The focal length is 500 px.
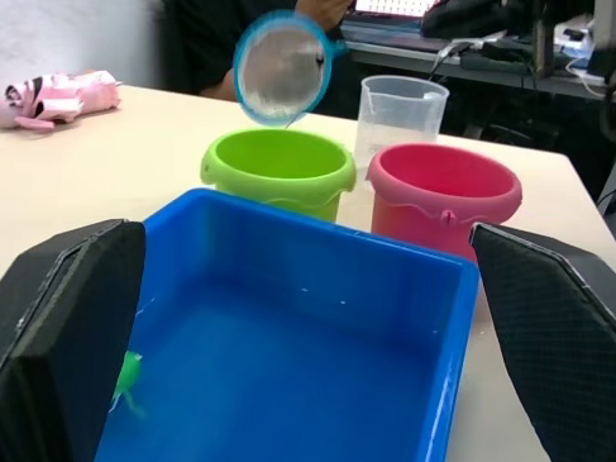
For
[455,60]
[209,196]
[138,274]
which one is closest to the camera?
[138,274]

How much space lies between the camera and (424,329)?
0.311m

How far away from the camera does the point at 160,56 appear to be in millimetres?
1050

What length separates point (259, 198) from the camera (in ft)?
1.128

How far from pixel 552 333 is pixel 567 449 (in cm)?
1.6

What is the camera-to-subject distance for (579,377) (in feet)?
0.227

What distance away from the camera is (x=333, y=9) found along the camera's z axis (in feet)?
2.988

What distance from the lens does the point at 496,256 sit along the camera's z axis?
0.308 feet

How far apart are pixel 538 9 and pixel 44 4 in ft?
2.446

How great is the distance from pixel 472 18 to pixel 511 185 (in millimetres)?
122

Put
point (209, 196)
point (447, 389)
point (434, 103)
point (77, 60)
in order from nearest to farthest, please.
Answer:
point (447, 389) → point (209, 196) → point (434, 103) → point (77, 60)

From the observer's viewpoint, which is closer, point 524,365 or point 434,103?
point 524,365

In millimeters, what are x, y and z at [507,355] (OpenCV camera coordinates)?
(36, 22, 91)

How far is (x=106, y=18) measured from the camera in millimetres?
868

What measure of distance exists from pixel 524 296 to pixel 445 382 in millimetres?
150

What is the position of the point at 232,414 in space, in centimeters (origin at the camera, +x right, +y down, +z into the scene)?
(-4.1, 9.9, 27.0)

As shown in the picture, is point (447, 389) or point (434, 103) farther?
point (434, 103)

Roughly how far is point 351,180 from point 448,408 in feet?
0.657

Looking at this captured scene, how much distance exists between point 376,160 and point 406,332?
5.40 inches

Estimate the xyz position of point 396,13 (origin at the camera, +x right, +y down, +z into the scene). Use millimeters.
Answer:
(274, -677, 1523)

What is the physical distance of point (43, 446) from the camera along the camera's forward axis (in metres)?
0.063

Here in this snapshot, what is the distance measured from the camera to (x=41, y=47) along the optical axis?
764 mm

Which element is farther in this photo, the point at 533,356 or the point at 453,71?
the point at 453,71
